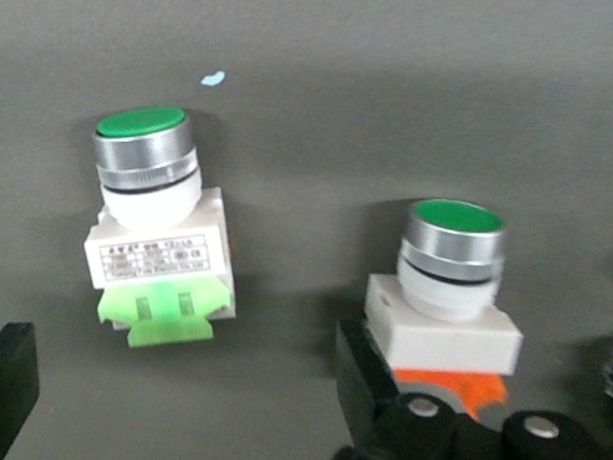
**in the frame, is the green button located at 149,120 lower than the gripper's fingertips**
no

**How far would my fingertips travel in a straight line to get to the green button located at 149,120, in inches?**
approximately 2.8 in

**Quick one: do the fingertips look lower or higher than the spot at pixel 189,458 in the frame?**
higher

